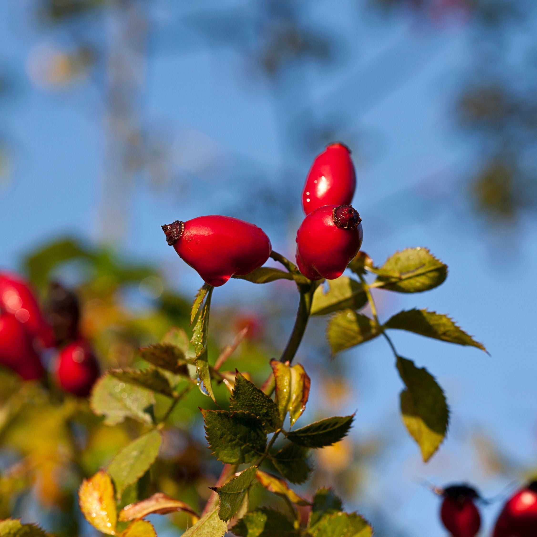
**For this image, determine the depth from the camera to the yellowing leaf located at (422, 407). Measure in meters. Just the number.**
0.226

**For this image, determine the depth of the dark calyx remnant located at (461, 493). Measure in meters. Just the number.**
0.247

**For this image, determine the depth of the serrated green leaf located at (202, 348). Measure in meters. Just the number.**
0.187

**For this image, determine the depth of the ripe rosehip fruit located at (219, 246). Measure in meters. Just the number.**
0.190

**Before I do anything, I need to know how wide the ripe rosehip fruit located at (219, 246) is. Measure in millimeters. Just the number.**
14

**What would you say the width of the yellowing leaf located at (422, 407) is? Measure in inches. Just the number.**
0.4

